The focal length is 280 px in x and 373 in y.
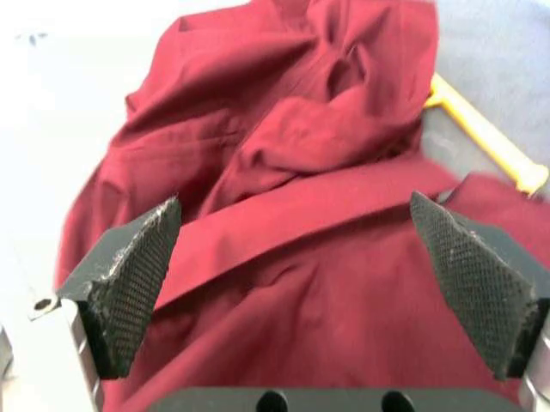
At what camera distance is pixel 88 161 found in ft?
0.872
